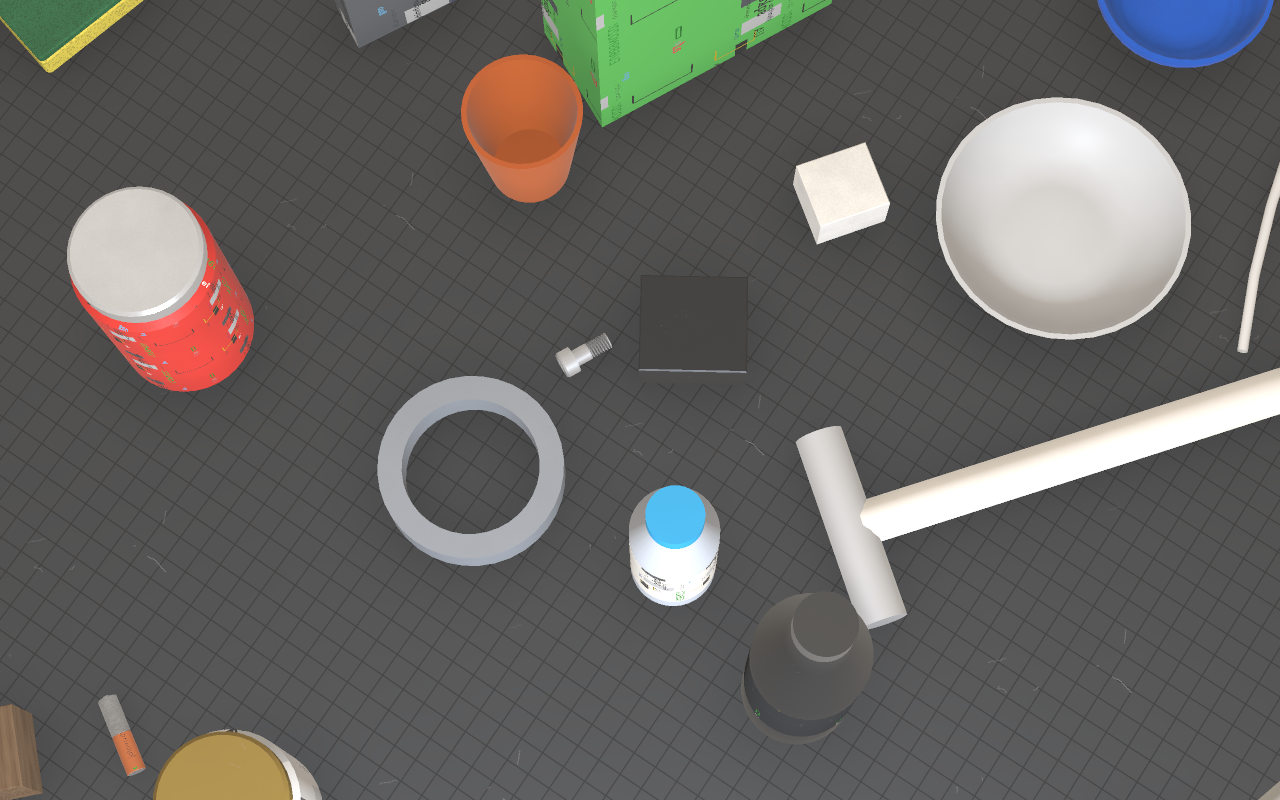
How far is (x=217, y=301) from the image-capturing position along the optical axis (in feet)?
4.063

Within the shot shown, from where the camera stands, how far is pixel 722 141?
136.8 cm

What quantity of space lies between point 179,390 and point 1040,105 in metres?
0.511

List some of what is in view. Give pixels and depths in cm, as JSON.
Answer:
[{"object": "bottle", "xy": [806, 667], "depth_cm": 110.3}]

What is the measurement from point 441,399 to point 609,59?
0.208 metres

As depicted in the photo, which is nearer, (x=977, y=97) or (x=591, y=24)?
(x=591, y=24)

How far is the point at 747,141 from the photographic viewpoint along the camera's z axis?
4.490ft

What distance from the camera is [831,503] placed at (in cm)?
129.0

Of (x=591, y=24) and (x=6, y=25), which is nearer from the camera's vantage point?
(x=591, y=24)

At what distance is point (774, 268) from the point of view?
134.9 centimetres

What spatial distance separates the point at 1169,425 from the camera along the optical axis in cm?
129.9

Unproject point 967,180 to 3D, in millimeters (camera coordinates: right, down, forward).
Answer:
(186, -125, 1342)

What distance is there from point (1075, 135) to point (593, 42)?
0.954ft

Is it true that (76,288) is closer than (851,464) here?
Yes

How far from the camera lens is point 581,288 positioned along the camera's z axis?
4.419ft

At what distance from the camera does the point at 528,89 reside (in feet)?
4.339

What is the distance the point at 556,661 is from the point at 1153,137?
1.461 ft

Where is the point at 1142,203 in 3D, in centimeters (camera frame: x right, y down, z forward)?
(28.6, -11.2, 134.3)
